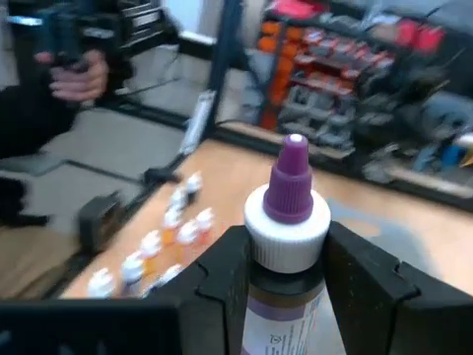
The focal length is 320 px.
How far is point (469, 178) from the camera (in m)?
3.682
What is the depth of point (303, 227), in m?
0.095
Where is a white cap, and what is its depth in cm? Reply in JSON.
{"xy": [101, 286], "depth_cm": 27.2}
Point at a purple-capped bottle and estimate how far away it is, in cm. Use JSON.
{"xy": [287, 211], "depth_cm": 9.3}
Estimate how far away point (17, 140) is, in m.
0.650
